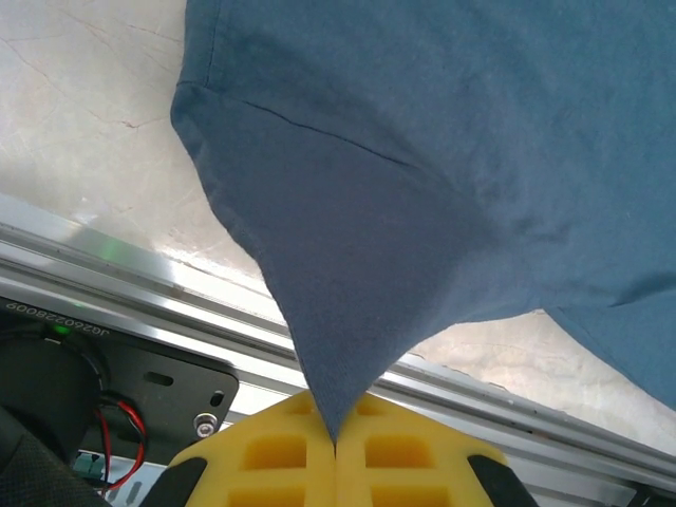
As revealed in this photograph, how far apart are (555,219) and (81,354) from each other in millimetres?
286

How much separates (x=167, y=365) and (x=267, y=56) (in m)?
0.173

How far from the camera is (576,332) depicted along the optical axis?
0.990ft

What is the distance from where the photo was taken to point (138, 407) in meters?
0.235

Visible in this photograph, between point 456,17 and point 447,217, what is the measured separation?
0.105 metres

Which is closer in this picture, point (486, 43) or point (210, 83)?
point (210, 83)

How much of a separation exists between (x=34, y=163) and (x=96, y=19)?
7.1 cm

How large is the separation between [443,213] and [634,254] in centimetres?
16.5

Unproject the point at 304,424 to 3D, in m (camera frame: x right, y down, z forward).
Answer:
(-0.005, 0.030, 0.074)

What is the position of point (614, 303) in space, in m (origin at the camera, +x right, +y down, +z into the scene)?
(0.205, 0.035, 0.298)

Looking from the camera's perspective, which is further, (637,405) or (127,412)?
(637,405)

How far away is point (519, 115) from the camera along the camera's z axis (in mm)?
241

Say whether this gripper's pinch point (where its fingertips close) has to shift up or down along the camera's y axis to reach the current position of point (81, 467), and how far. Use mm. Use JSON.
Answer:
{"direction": "down", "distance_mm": 87}

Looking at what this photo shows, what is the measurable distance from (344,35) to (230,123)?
0.233 feet

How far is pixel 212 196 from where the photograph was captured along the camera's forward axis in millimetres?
197

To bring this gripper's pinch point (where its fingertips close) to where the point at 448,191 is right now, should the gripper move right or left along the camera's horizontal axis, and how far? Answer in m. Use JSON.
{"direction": "right", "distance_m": 0.067}

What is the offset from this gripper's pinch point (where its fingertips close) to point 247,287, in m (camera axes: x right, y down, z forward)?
(-0.049, -0.016, 0.143)

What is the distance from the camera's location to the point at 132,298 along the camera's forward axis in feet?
0.754

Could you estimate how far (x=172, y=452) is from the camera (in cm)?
24.6

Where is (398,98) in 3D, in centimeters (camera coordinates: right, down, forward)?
(3.5, -8.3, 21.9)

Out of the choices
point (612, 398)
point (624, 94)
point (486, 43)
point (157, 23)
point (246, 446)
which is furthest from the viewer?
point (612, 398)

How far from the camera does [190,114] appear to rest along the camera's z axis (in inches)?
7.70

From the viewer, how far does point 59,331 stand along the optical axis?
20.7 centimetres

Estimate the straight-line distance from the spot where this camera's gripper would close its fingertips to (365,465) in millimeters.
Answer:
30

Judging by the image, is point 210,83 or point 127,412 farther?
point 127,412

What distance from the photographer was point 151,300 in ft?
0.755

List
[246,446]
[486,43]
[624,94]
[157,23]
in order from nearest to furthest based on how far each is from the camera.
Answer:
[246,446], [157,23], [486,43], [624,94]
